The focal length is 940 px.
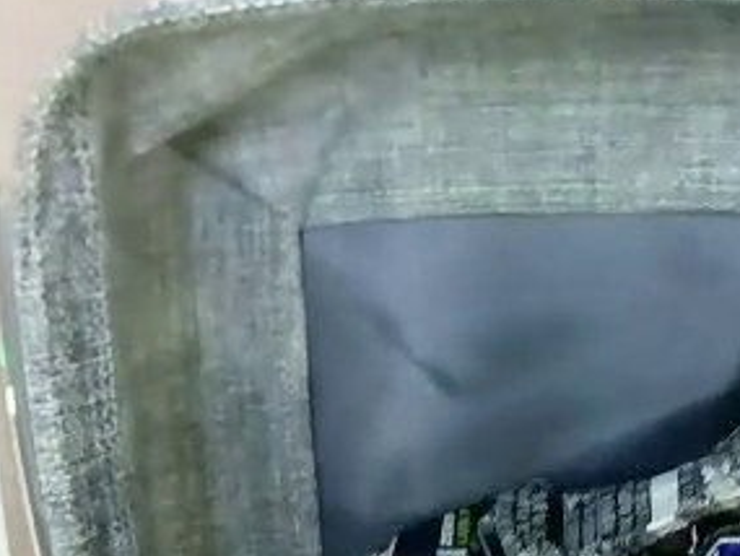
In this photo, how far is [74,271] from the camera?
16.7 cm

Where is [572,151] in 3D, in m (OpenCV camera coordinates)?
(0.045, -0.029, 0.210)

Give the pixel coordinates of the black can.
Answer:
[647, 523]

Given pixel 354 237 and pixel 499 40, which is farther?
pixel 354 237

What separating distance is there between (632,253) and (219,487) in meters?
0.12

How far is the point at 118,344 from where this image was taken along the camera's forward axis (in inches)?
7.10

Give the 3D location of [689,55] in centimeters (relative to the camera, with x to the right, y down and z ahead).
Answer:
(6.8, -5.0, 19.3)

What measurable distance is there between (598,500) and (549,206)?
0.07m

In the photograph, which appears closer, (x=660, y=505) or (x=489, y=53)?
(x=660, y=505)

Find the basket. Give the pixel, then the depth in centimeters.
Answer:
(582,55), 20.0 centimeters

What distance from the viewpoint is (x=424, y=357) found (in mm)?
225

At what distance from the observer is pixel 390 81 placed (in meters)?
0.21

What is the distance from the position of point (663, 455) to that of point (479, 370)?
0.163ft

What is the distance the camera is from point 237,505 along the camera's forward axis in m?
0.23

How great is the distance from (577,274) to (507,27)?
6.0 centimetres

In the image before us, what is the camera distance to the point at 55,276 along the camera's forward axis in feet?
0.54

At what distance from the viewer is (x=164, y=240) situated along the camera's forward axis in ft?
0.71

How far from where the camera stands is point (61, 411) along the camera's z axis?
0.17 metres

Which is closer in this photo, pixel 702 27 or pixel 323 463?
pixel 702 27
